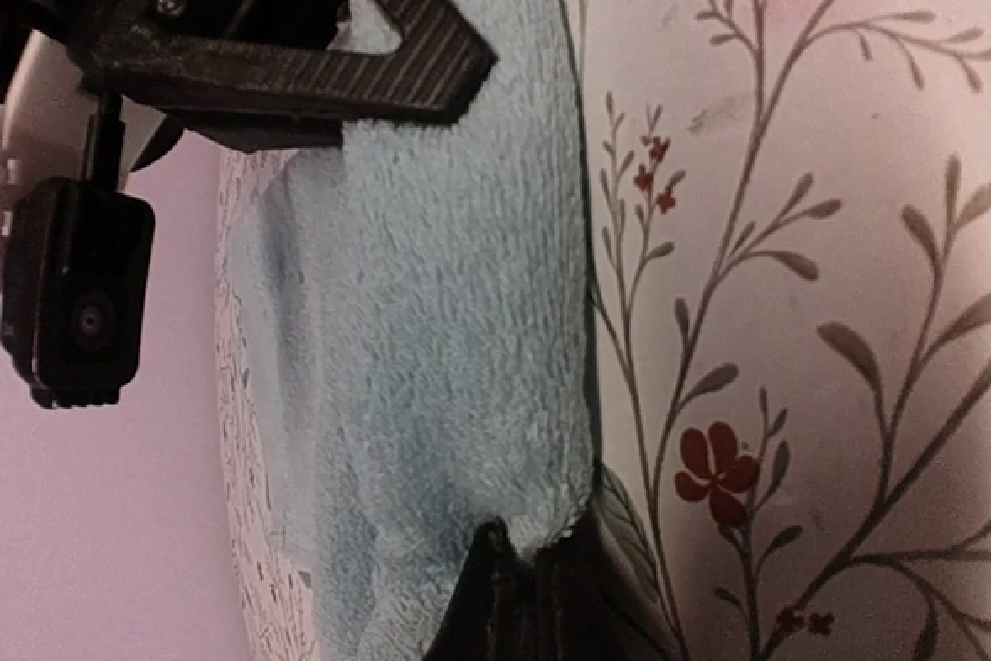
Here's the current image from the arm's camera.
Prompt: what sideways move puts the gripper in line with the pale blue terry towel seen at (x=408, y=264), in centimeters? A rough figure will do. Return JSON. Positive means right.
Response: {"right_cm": -2}

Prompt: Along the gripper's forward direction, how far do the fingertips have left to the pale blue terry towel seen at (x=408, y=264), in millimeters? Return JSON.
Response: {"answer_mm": 22}

